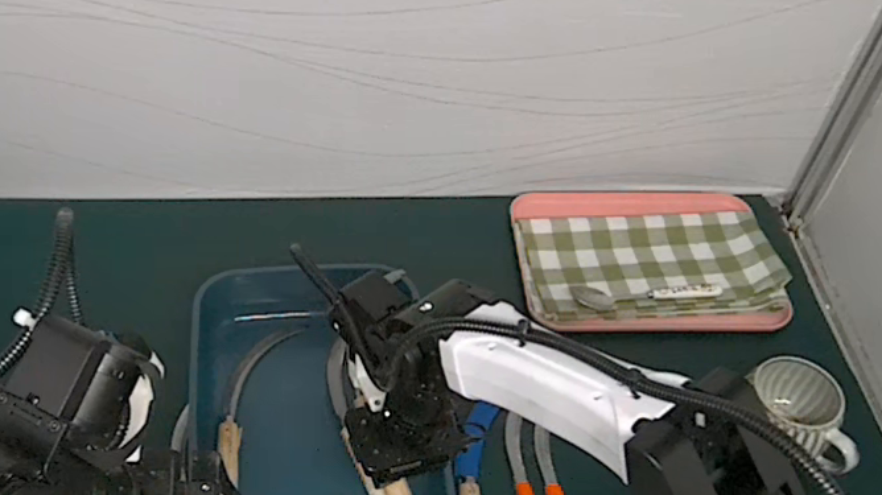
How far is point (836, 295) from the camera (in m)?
1.216
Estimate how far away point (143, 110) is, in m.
1.146
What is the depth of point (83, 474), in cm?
57.0
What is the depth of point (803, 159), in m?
1.223
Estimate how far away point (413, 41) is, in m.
1.091
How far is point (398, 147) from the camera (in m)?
1.204
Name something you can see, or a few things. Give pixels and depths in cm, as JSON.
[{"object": "blue plastic storage box", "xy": [266, 364], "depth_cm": 107.9}, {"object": "green checkered cloth", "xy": [611, 267], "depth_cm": 116.8}, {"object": "striped ceramic mug", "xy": [804, 397], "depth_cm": 102.5}, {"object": "pink tray", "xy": [527, 206], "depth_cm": 121.5}]
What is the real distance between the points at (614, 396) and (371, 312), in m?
0.248
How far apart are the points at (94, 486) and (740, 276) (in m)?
0.878
